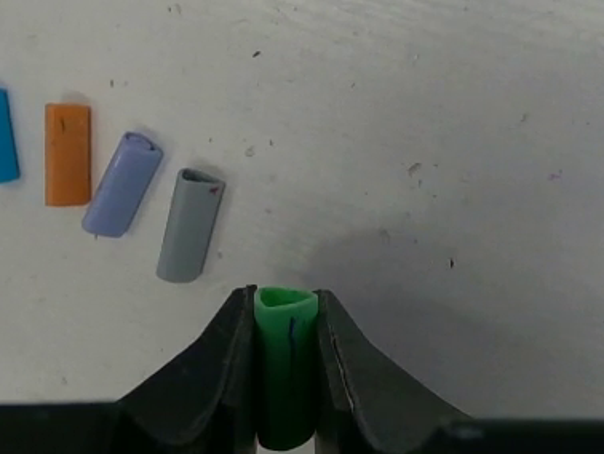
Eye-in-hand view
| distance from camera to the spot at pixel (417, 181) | 0.151 metres |
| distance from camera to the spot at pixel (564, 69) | 0.134 metres |
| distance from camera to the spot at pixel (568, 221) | 0.139 metres |
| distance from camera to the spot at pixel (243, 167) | 0.168 metres |
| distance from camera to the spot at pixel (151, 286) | 0.188 metres |
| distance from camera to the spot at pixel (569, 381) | 0.145 metres |
